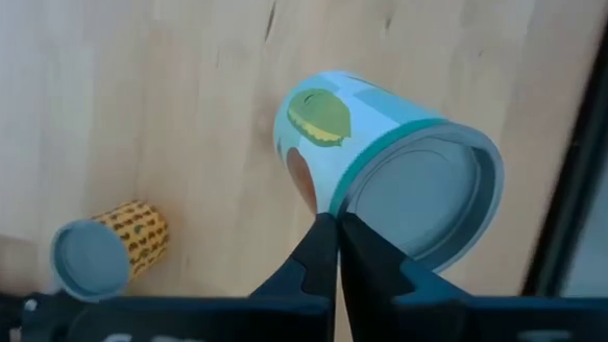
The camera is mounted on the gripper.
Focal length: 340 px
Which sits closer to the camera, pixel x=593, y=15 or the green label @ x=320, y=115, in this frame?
green label @ x=320, y=115
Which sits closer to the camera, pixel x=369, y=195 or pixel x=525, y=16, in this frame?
pixel x=369, y=195
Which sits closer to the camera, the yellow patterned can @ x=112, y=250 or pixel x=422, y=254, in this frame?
pixel x=422, y=254
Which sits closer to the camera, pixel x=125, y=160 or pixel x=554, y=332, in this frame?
pixel x=554, y=332
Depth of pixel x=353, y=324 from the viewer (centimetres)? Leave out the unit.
8.3
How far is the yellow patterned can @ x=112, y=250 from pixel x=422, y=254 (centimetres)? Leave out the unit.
22.1
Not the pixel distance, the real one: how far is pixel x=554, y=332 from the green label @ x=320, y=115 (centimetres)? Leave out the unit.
10.8
